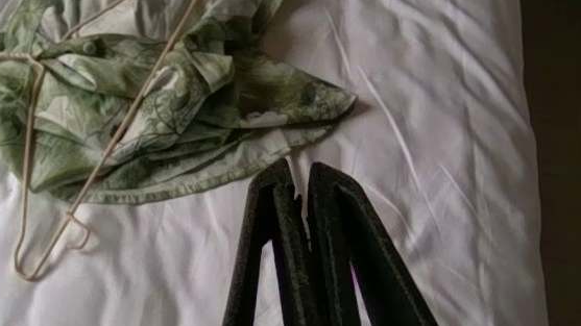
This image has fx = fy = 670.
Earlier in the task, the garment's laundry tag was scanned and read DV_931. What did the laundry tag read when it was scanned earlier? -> It read DV_931.
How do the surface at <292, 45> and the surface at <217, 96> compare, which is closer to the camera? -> Pretty sure it's the surface at <217, 96>.
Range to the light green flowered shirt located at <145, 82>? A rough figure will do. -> 64 centimetres from the camera.
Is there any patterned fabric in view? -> Yes, there is a piece of patterned fabric in view.
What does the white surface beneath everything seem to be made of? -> It seems to be made of soft, wrinkled cloth, like a bedsheet.
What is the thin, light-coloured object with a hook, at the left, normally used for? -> It looks like a hanger, which is normally used for hanging up clothes.
